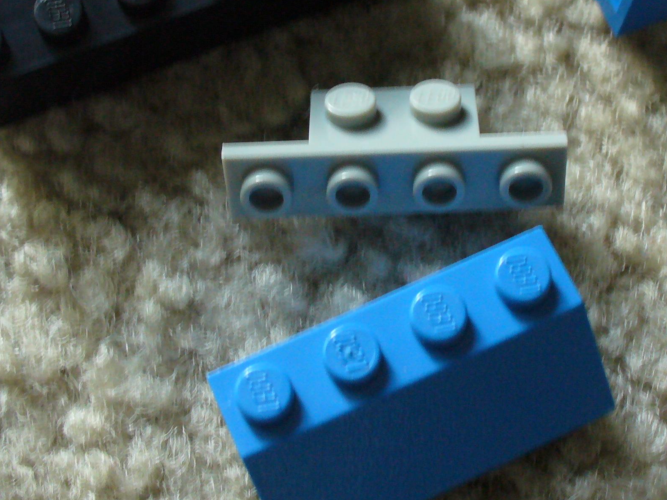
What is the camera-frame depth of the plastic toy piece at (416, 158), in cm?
12.2
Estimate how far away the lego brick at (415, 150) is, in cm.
12.2
